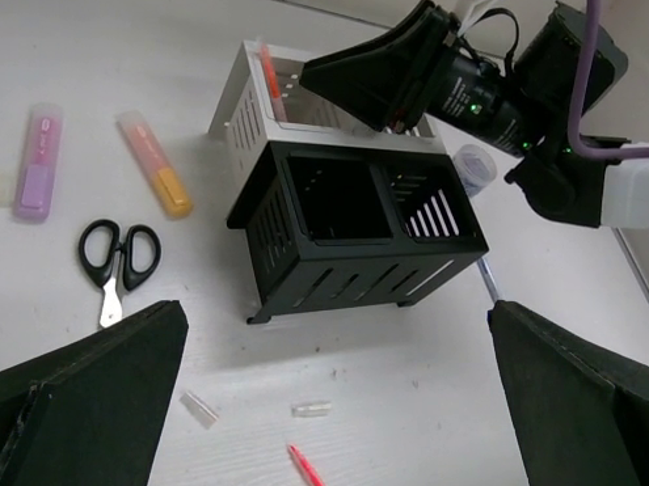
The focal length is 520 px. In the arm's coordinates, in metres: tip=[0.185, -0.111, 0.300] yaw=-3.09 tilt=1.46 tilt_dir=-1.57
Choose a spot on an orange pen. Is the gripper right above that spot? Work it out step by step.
Orange pen: at (154, 163)
Going straight down, the gripper lands at: (172, 470)
Offset right in the picture: about -0.068 m
Offset up in the picture: about 0.260 m
Picture right, in the arm's axes = (cos(yaw), sin(yaw)) = (cos(-3.09), sin(-3.09)) = (-0.999, -0.052)
Picture up, in the arm's axes = (-sin(yaw), cos(yaw)) = (0.052, -0.999)
Move = offset right * picture right + offset up * picture up = -0.068 * (-0.999, -0.052) + 0.260 * (0.052, -0.999) = (0.081, -0.256) m
New position = tip + move = (0.185, -0.111) + (0.081, -0.256) = (0.266, -0.367) m
Distance to move = sqrt(0.081^2 + (-0.256)^2) = 0.269 m
Lined up (within 0.02 m)? 0.269 >= 0.02, so no
